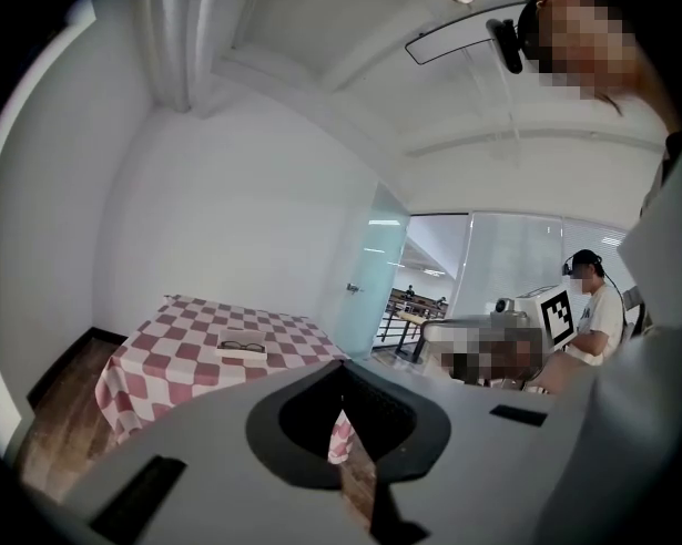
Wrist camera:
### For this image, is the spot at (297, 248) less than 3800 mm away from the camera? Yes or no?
yes

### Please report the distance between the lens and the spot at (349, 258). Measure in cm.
197.7 cm

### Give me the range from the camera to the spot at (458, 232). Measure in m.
2.265 m

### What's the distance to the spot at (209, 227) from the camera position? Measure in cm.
112.0 cm

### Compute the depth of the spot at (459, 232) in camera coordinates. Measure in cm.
224.0 cm

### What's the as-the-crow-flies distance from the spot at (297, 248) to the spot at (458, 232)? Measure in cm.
238.0 cm

